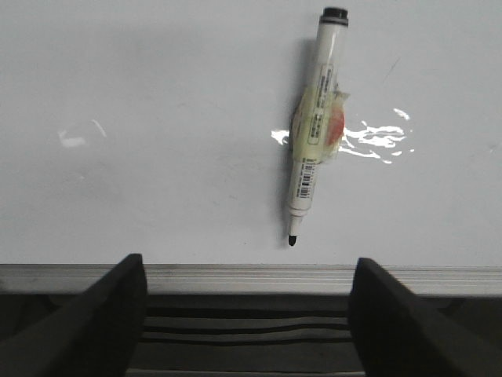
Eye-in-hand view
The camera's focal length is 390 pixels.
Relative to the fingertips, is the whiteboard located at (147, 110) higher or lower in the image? Higher.
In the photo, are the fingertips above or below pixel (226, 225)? Below.
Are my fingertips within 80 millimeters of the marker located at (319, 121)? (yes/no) No.
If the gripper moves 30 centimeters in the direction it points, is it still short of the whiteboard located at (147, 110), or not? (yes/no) No.
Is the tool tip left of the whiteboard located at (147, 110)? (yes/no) No.
